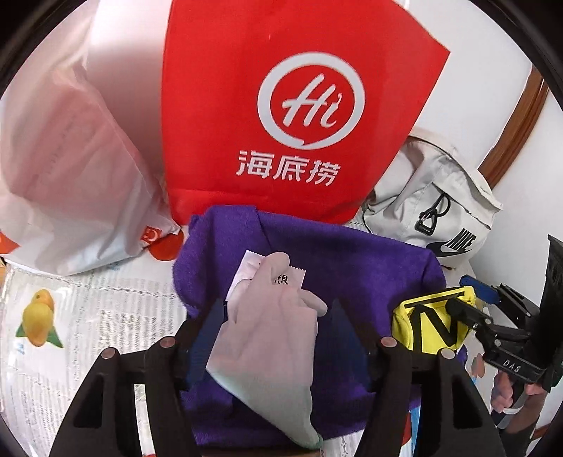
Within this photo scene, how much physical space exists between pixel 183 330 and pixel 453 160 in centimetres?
30.9

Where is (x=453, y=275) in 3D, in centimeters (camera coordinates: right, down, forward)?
(35.8, 6.4, 33.2)

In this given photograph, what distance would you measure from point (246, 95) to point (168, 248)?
16.5cm

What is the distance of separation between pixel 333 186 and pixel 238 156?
102 millimetres

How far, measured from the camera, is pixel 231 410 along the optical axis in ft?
0.41

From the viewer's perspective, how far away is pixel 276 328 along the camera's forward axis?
14.1 centimetres

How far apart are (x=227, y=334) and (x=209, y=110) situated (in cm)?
16.2

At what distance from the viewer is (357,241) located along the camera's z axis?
0.820ft

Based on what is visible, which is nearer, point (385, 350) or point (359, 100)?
point (385, 350)

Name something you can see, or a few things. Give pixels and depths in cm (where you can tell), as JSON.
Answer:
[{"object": "white plastic bag", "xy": [70, 176]}, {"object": "white glove", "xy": [274, 327], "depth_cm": 14.2}, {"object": "fruit-print tablecloth", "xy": [70, 316]}, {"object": "red paper bag", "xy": [299, 105], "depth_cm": 13.6}, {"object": "small printed sachet", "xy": [250, 264], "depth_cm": 21.1}, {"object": "pouch", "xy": [422, 327], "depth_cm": 18.9}]

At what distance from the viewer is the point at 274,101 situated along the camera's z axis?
5.16 inches

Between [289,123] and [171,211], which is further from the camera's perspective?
[171,211]

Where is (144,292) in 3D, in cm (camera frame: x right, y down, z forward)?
(-12.5, 4.6, 17.2)

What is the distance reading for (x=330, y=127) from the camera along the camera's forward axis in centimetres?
15.5

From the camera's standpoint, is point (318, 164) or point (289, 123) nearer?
point (289, 123)

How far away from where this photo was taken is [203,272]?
0.561 feet

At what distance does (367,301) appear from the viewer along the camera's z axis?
23.3 cm

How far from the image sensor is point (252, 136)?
15.4 centimetres
